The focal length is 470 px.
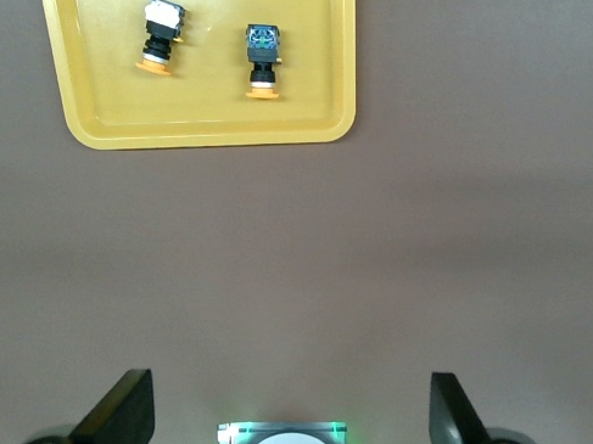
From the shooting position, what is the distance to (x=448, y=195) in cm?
60.6

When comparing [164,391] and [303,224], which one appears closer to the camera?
[303,224]

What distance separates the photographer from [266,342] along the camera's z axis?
0.684m

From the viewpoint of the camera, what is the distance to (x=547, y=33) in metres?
0.537

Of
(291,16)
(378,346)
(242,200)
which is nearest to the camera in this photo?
(291,16)

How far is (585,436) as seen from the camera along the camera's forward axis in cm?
74.0

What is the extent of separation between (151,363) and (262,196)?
11.87 inches

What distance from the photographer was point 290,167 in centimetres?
59.7

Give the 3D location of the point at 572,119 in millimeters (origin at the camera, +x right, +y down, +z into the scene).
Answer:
(351, -130, 570)

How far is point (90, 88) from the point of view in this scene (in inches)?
22.28

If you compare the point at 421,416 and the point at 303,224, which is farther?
the point at 421,416

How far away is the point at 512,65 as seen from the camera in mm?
550

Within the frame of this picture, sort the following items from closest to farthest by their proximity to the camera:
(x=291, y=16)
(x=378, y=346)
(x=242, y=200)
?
(x=291, y=16) < (x=242, y=200) < (x=378, y=346)

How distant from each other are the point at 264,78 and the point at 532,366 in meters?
0.573

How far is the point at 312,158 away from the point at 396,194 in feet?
0.390

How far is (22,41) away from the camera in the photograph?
0.552 m

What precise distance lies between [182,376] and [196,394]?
0.038m

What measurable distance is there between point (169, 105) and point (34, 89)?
158 mm

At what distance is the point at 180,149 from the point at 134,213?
0.351 ft

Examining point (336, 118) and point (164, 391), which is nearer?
point (336, 118)

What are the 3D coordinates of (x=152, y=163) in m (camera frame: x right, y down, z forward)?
(-0.178, -0.073, 0.598)

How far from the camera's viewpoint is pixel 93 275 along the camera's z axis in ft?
2.135

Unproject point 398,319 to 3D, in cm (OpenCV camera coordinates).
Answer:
(14.7, 13.9, 66.9)
